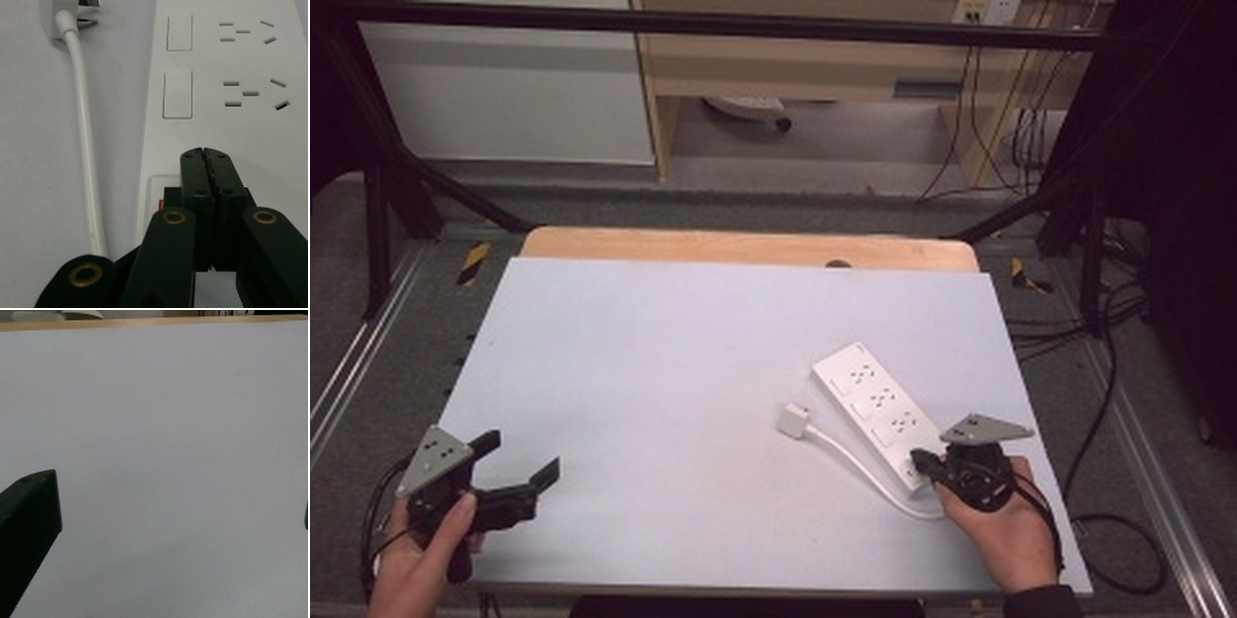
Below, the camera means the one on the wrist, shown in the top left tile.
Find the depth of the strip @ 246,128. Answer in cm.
12.4 centimeters
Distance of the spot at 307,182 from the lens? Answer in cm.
10.9 centimeters
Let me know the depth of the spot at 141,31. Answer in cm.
19.5 centimeters
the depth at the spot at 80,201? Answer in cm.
14.2 centimeters
